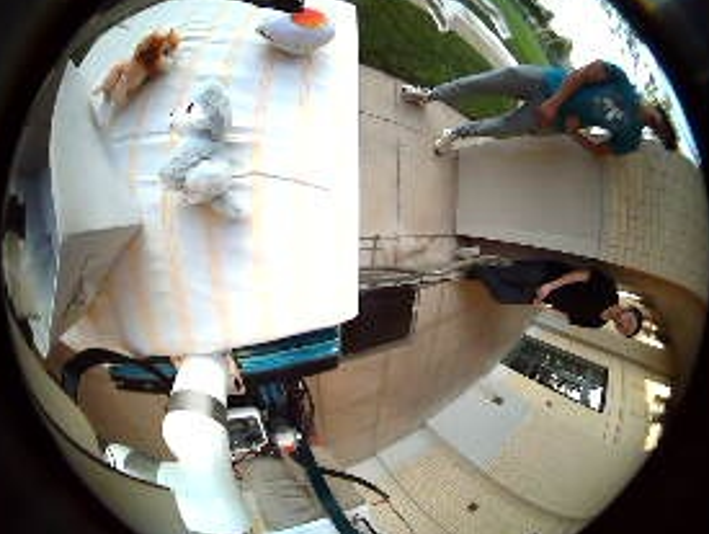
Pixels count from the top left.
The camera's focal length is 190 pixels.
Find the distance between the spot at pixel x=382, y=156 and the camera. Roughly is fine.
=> 1.1 metres
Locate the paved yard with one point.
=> x=406, y=380
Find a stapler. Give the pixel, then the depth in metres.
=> can't see any stapler
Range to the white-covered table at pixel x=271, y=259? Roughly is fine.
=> 0.3 metres
